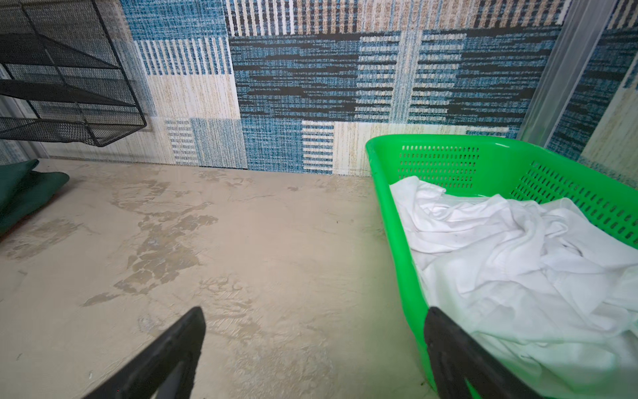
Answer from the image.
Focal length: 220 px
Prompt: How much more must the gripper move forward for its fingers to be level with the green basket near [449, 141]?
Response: 31.6 cm

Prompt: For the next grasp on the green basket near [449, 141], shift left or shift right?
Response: Right

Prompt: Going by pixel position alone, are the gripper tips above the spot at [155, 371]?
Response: Yes

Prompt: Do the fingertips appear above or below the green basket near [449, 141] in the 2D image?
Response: Below

